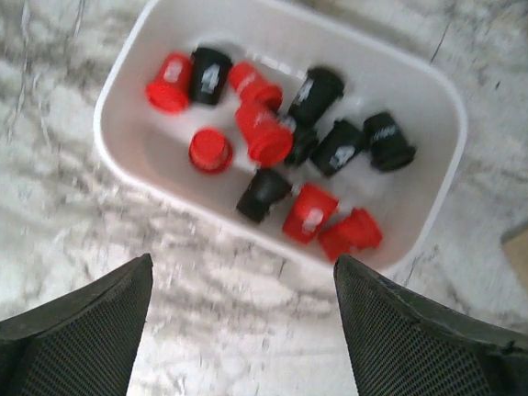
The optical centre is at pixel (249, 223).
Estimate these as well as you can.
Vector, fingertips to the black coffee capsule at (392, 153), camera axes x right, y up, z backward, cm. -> [11.5, 7.0, -12.5]
